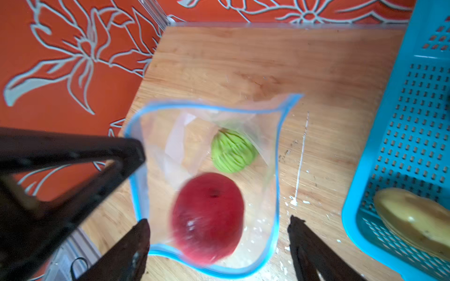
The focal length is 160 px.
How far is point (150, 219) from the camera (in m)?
0.414
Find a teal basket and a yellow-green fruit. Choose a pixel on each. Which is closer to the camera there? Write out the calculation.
Teal basket: pixel (405, 157), depth: about 25.6 cm
Yellow-green fruit: pixel (233, 151), depth: about 29.6 cm
Depths: 25.6 < 29.6
Closer: teal basket
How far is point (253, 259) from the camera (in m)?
0.305
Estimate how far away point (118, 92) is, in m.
0.565
